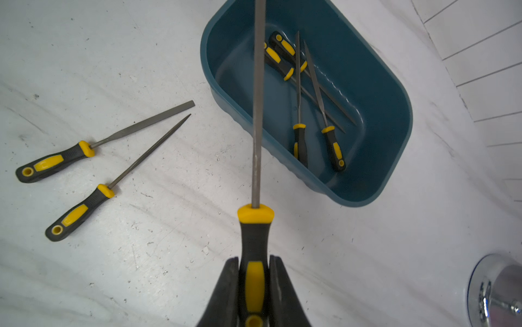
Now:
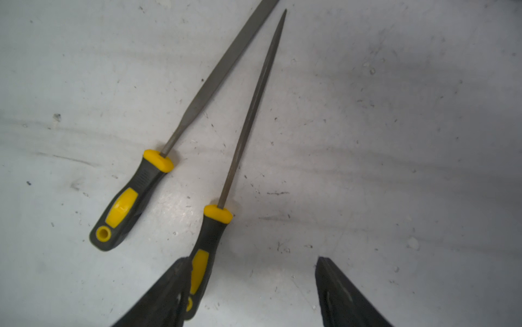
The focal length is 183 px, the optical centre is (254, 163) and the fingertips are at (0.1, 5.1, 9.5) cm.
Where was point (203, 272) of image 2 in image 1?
[78, 217]
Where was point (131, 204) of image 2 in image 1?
[55, 163]
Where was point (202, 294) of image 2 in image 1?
[71, 230]
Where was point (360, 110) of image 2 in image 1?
[205, 174]
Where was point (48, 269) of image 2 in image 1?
out of view
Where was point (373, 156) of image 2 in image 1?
[203, 198]
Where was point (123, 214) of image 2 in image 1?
[47, 167]
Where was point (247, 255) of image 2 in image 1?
[112, 221]
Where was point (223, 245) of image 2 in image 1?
[100, 210]
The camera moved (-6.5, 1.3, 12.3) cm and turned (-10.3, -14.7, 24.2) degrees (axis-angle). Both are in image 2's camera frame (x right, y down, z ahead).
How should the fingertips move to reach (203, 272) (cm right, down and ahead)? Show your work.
In image 1: (78, 217)
Lens distortion: small
With the camera's turn undone = (78, 217) rotated by (10.3, 14.7, -24.2) degrees = (179, 222)
Parallax in y = 222 − 272 = -50 px
Pixels from centre = 222 − 163 = 59 px
Depth = (focal length × move down − pixels from centre × move ahead) / parallax = (183 × 1.3 − 59 × 12.3) / (-50) = (237.9 − 725.7) / (-50) = -487.8 / (-50) = 9.8 cm
Right of the camera ≈ -2.7 cm
Down from the camera ≈ 5.4 cm
From the fingertips = (right, down, depth) − fingertips = (-2.7, 5.4, 9.8) − (0.1, 5.1, 9.5) = (-2.8, 0.3, 0.3) cm
Between the fingers? maybe
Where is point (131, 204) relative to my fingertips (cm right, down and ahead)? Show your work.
In image 1: (55, 163)
Lens distortion: small
With the camera's turn undone = (55, 163) rotated by (10.3, 14.7, -24.2) degrees = (145, 191)
Parallax in x = 145 − 131 = 14 px
Pixels from centre = 145 − 254 = -109 px
Depth = (focal length × move right − pixels from centre × move ahead) / parallax = (183 × (-6.5) − (-109) × 12.3) / 14 = (-1189.5 − (-1340.7)) / 14 = 151.2 / 14 = 10.8 cm
Right of the camera ≈ -7.3 cm
Down from the camera ≈ 2.2 cm
From the fingertips = (right, down, depth) − fingertips = (-7.3, 2.2, 10.8) − (0.1, 5.1, 9.5) = (-7.4, -2.9, 1.3) cm
Between the fingers? no
